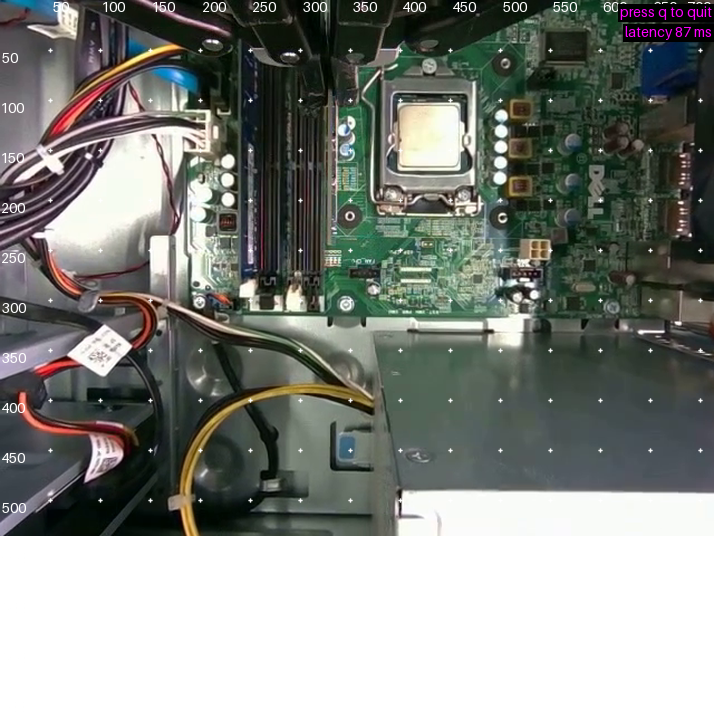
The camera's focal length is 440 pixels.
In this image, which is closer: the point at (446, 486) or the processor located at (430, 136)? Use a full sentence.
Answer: From the camera's viewpoint, the closer of the point at (446, 486) and the processor located at (430, 136) is the point at (446, 486).
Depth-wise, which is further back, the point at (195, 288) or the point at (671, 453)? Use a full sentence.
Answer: For the point at (195, 288) versus the point at (671, 453), the deeper object is the point at (195, 288).
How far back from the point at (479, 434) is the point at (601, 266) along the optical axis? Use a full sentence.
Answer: The point at (601, 266) is more remote from the camera than the point at (479, 434) by 4.6 inches.
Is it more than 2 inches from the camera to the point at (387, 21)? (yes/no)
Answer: yes
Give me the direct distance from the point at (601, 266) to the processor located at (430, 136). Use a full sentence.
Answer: The estimated distance from the processor located at (430, 136) to the point at (601, 266) is 4.2 inches.
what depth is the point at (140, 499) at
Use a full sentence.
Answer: The point at (140, 499) has a depth from the camera of 8.4 inches.
